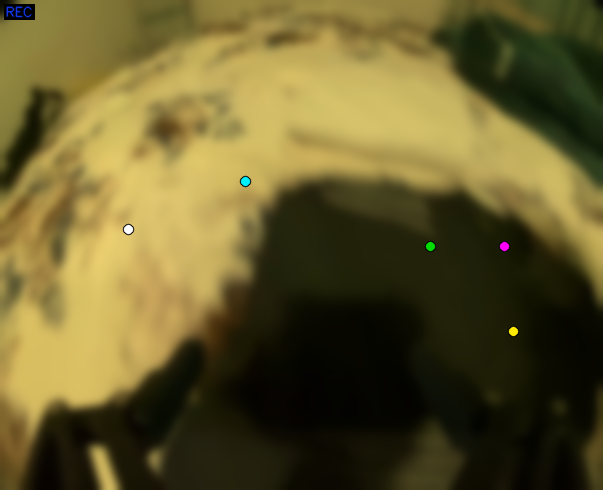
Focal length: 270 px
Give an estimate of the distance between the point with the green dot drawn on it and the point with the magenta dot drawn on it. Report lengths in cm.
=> 11.3 centimetres
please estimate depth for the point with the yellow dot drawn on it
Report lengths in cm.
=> 21.6 centimetres
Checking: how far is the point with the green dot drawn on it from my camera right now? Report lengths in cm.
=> 26.6 centimetres
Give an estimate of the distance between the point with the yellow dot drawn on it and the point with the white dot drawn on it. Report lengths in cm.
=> 45.9 centimetres
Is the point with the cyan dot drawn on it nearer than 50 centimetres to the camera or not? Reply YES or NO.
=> YES
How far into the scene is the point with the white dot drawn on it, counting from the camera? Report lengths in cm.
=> 27.9 centimetres
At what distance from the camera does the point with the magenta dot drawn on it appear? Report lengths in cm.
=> 26.7 centimetres
